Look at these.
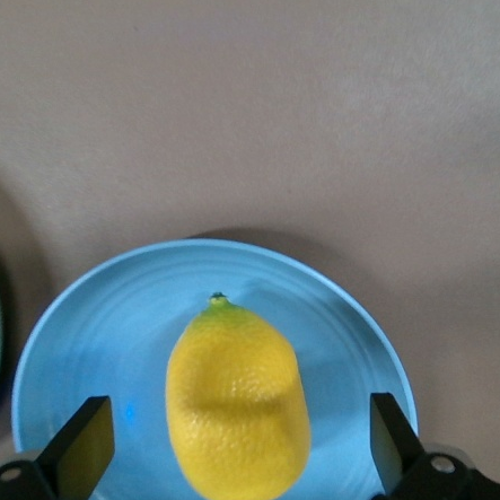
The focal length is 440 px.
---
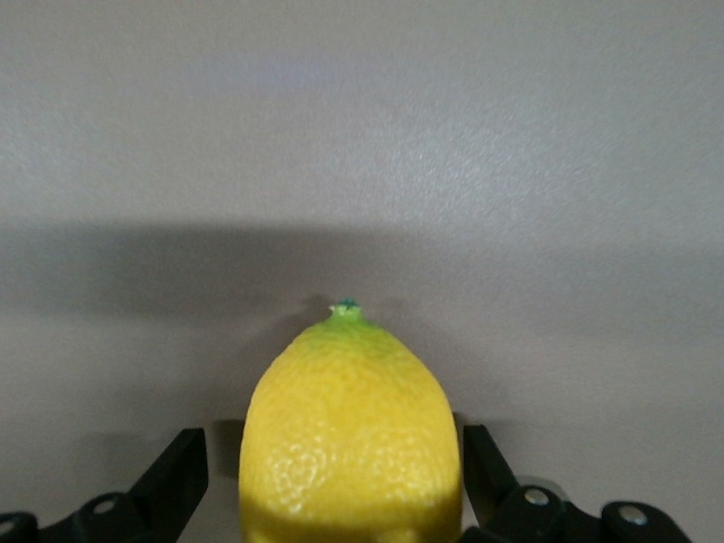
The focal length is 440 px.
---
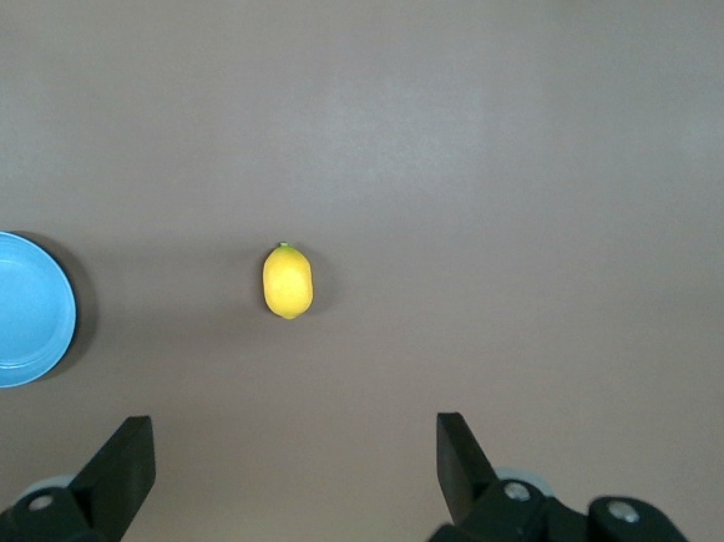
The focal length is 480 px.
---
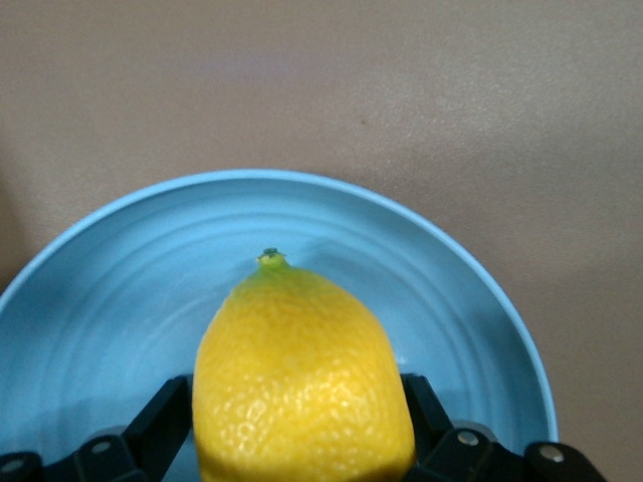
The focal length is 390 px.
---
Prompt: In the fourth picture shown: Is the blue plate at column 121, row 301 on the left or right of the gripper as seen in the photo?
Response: left

